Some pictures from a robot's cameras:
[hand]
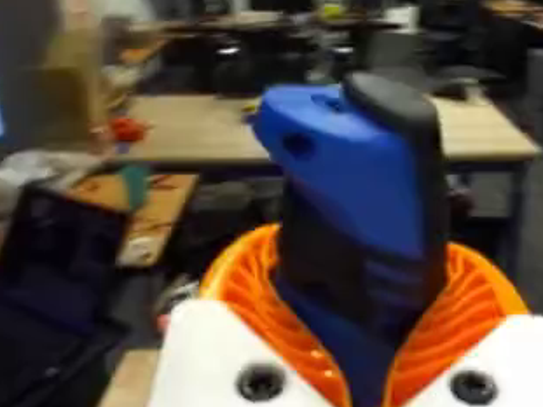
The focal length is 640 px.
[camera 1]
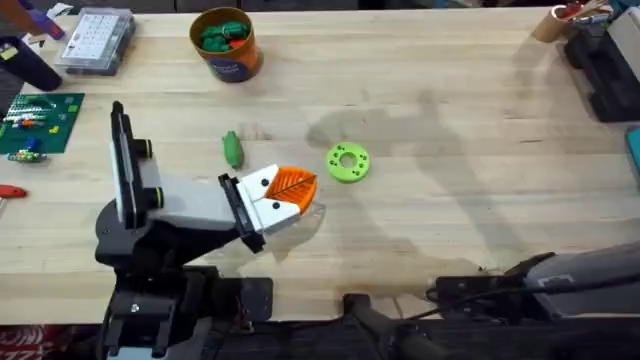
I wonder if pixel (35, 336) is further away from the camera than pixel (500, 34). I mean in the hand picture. No.
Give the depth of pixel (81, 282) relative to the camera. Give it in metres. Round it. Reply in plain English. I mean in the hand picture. Around 1.2 m.
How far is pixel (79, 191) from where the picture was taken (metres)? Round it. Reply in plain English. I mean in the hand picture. 2.0 m.
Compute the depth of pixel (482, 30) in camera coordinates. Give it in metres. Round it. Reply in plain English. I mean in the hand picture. About 6.8 m from the camera.
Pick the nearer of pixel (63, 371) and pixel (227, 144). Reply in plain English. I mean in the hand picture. Pixel (63, 371) is closest.
